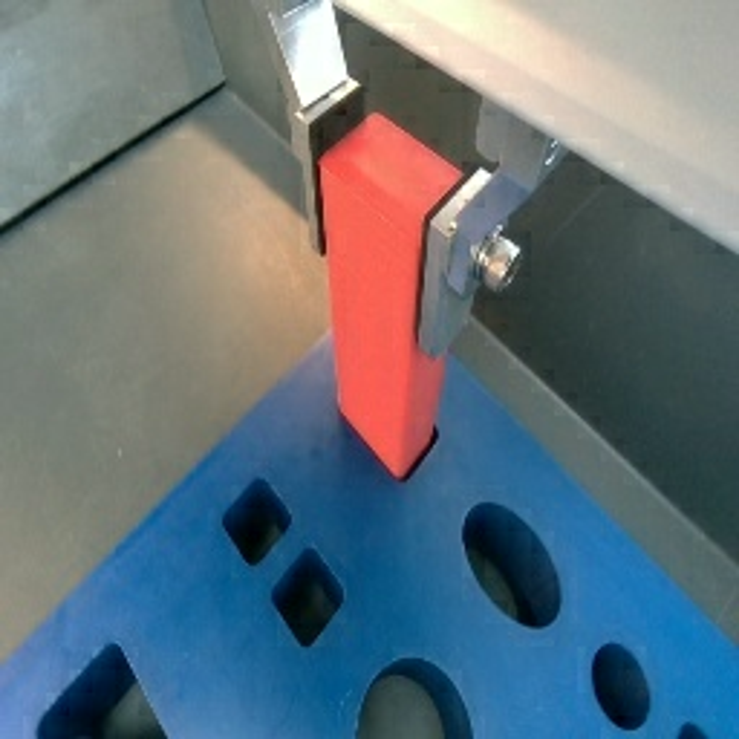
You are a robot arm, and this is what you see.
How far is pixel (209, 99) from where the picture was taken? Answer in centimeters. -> Approximately 38.1 centimeters
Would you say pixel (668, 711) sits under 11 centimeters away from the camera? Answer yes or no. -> No
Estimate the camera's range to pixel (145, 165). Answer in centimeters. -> Approximately 34.4 centimeters
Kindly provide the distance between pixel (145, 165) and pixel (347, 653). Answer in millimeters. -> Approximately 310 millimeters
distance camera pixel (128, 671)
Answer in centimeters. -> Approximately 18.6 centimeters
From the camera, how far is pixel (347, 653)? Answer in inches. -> Approximately 6.6 inches
